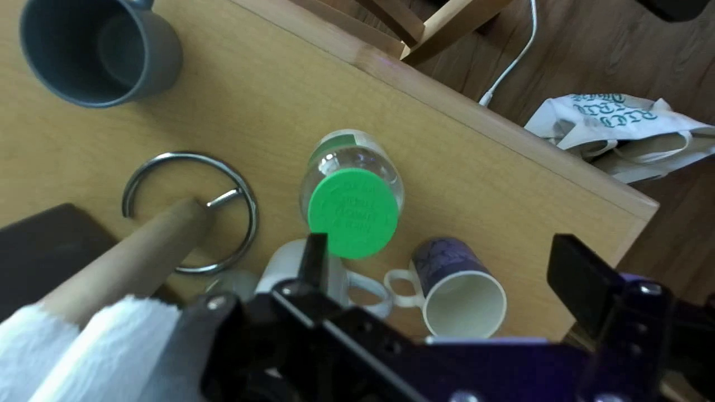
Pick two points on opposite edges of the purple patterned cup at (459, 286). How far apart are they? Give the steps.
Physical size ≈ 7.2 cm
Edge pixels: (423, 317), (484, 266)
Apparent size = sqrt((484 - 423)^2 + (317 - 266)^2) = 80 px
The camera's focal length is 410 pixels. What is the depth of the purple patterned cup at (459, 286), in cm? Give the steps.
Depth = focal length * physical size / apparent size = 410 * 7.2 / 80 = 36.9 cm
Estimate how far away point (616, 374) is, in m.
0.075
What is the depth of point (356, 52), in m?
0.391
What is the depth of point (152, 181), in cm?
41.0
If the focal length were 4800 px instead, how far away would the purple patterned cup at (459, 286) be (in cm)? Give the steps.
Depth = focal length * physical size / apparent size = 4800 * 7.2 / 80 = 432.0 cm
